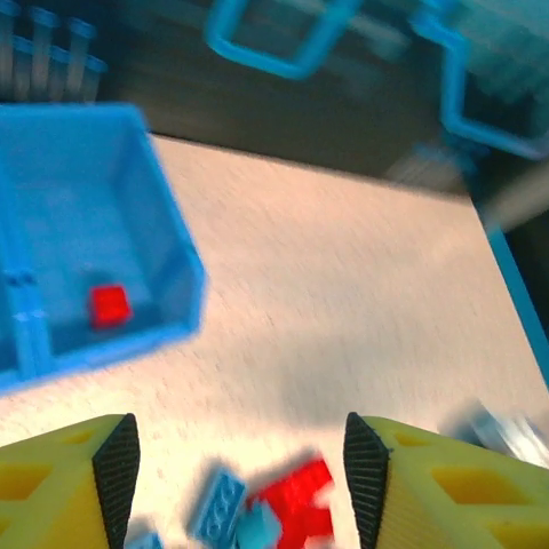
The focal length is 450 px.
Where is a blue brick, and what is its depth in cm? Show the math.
Location: (214, 520)
Opposite edges: (200, 502), (237, 514)
Apparent size = √((237 − 200)² + (514 − 502)²) = 39 px
Actual size ≈ 3.7 cm
Distance from the camera = focal length × actual size / apparent size = 450 × 3.7 / 39 = 42.7 cm
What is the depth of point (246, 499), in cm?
43.6
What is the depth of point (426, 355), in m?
0.635
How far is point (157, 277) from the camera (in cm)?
47.7
